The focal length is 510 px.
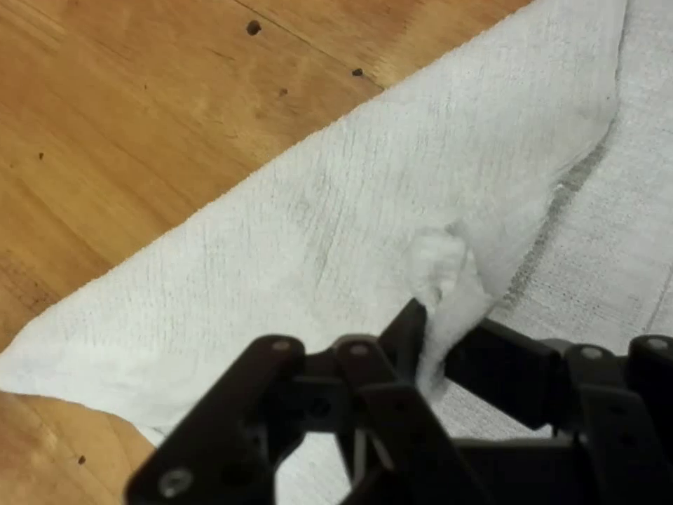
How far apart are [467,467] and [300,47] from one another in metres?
0.291

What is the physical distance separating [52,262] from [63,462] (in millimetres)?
140

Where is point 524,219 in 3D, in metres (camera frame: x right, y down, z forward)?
(0.086, -0.015, 0.236)

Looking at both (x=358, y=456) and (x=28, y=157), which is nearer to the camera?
(x=358, y=456)

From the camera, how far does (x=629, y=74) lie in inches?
9.80

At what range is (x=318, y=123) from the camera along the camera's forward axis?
1.021ft

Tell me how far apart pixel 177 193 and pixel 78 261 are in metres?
0.094

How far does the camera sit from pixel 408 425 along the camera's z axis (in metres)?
0.091

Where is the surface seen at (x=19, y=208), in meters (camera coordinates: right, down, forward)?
(-0.237, -0.033, 0.387)

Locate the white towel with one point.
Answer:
(364,217)

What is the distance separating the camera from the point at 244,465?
8.8cm

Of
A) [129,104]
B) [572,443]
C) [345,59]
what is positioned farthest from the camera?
[129,104]

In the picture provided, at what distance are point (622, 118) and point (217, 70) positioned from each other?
0.239 metres

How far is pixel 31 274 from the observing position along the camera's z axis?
0.379 meters

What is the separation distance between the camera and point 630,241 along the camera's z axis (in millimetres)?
244

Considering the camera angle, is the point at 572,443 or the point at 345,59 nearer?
the point at 572,443

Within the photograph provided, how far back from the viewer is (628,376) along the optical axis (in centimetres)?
11.6

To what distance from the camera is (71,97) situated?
1.231 ft
